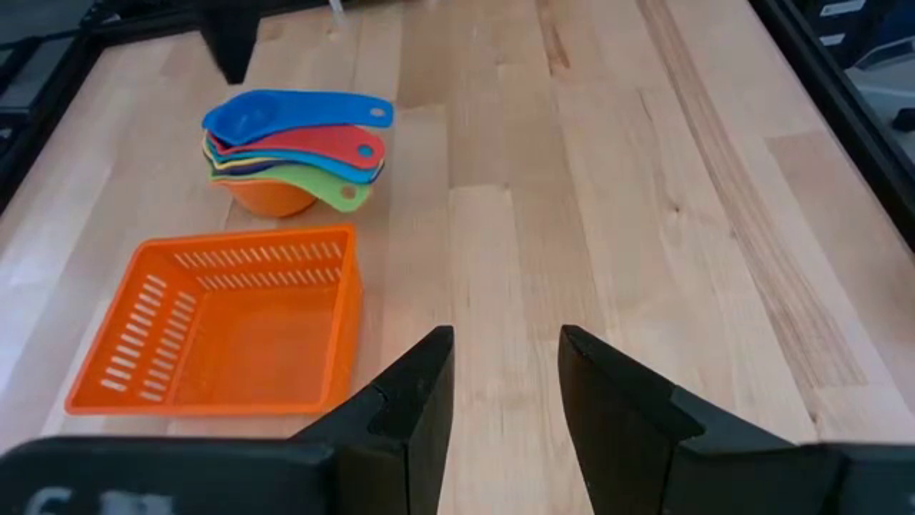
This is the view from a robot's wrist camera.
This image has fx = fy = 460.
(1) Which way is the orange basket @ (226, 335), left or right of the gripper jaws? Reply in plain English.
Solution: Going by the photo, left.
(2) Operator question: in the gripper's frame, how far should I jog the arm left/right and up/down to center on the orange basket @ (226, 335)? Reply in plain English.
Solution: Shift 0.175 meters left and 0.102 meters down.
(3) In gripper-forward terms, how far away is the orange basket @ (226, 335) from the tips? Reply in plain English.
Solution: 0.188 meters more.
